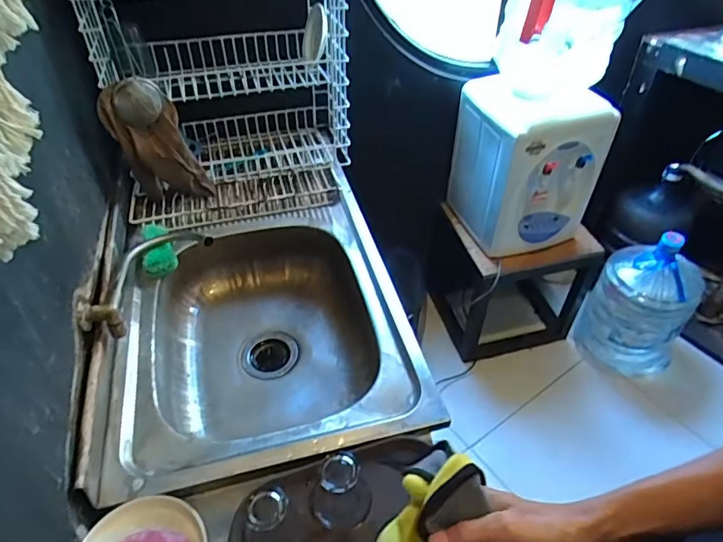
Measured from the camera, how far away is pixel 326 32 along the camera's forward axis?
3.672 feet

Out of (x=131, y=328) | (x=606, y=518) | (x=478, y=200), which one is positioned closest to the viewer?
(x=606, y=518)

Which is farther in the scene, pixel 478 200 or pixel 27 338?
pixel 478 200

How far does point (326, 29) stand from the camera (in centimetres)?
110.9

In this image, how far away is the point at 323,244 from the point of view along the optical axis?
1077mm

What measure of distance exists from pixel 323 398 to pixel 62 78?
70.7 centimetres

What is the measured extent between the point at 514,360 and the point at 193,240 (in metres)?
1.222

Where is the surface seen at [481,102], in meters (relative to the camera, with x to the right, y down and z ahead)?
(0.310, -0.436, 1.285)

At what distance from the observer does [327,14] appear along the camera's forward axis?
1.057 meters

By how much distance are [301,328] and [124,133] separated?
0.504 m

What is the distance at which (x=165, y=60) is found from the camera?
1.094m

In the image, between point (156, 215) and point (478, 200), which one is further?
point (478, 200)

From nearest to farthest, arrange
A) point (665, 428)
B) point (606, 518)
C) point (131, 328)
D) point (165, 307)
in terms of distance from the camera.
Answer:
point (606, 518), point (131, 328), point (165, 307), point (665, 428)

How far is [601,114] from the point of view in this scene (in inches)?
49.87

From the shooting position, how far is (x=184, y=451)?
71.1cm

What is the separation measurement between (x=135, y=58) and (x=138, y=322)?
598 millimetres

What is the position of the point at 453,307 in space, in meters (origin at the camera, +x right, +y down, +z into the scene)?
(0.332, 0.134, 1.810)

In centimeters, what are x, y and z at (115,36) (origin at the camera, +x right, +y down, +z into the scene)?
(-44.4, -42.2, 89.7)

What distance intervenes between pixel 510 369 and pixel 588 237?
20.53 inches

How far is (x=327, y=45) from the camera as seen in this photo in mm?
1143

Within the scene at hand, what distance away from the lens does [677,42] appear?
142.3cm

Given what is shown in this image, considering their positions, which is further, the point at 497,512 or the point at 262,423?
the point at 262,423

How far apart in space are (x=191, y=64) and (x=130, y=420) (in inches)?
30.30
